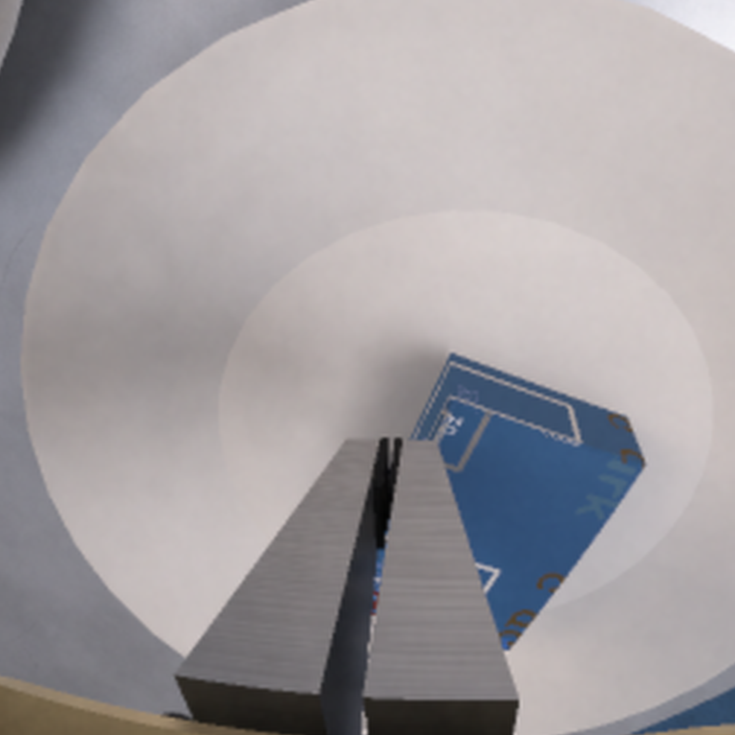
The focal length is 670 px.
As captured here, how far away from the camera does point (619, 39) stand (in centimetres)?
10.7

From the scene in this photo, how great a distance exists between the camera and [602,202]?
0.14m

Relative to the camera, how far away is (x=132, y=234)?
5.67 inches

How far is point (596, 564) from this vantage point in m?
0.19

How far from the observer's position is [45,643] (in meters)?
0.26

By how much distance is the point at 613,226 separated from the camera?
0.459 ft

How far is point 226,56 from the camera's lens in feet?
0.38

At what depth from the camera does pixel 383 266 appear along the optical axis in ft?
0.50

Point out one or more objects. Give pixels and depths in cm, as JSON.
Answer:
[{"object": "box", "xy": [523, 482], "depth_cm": 15.0}, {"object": "plate", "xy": [497, 243], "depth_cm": 14.7}]
